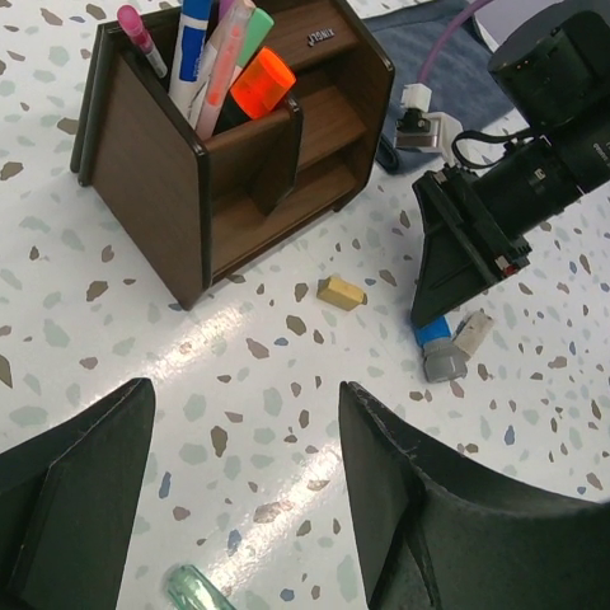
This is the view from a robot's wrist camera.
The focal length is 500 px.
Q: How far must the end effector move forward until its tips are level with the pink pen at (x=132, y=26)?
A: Approximately 16.8cm
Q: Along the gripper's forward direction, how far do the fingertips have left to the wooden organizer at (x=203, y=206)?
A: Approximately 14.9cm
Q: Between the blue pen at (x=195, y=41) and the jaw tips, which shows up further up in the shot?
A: The blue pen at (x=195, y=41)
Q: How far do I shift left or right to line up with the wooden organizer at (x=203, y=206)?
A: 2.9cm left
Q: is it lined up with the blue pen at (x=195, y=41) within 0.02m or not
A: No
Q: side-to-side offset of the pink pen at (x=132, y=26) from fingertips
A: 5.5cm left
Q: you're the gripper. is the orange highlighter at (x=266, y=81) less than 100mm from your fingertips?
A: No
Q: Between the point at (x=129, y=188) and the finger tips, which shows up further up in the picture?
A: The point at (x=129, y=188)
